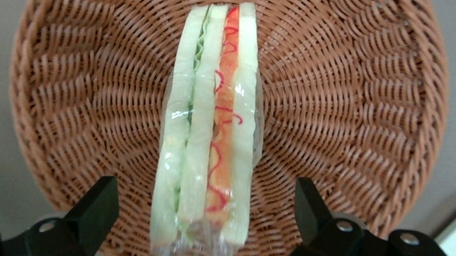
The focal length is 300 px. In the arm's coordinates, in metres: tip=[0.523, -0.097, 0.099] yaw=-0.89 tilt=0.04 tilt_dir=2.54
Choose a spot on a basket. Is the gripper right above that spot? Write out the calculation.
Basket: at (354, 73)
Where the gripper would land: (208, 181)
Error right in the image: about 0.106 m
Error up in the image: about 0.047 m
Image right, in the arm's axes = (cos(yaw), sin(yaw)) = (cos(-0.89), sin(-0.89)) = (0.629, -0.777)
Image up, in the arm's axes = (-sin(yaw), cos(yaw)) = (0.777, 0.629)
Move = error right * image right + error up * image up = 0.106 * (0.629, -0.777) + 0.047 * (0.777, 0.629) = (0.103, -0.053) m
New position = tip + move = (0.523, -0.097) + (0.103, -0.053) = (0.626, -0.150) m
Distance to move = sqrt(0.103^2 + (-0.053)^2) = 0.116 m
Lined up (within 0.02 m)? 0.116 >= 0.02, so no
